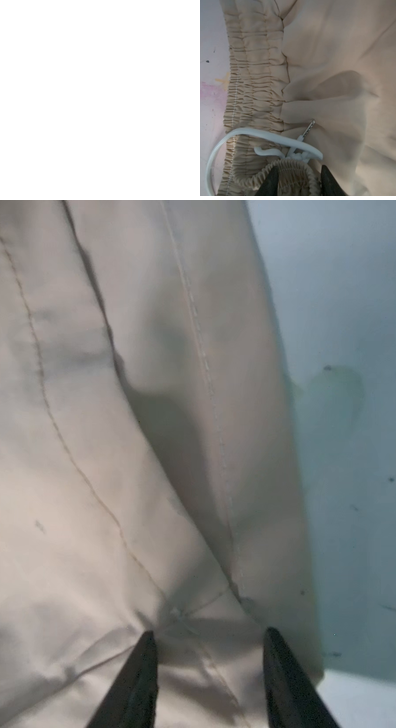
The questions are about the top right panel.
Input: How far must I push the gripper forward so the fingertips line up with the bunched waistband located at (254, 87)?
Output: ~4.4 cm
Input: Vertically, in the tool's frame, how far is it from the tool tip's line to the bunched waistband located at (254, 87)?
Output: 5.4 cm up
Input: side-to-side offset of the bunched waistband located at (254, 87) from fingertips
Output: 4.2 cm to the left
